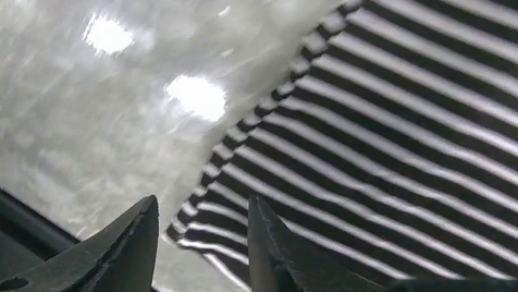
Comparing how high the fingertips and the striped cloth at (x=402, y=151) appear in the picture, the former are lower.
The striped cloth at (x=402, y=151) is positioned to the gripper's right.
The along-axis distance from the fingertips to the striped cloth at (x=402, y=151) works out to 3.3 cm.
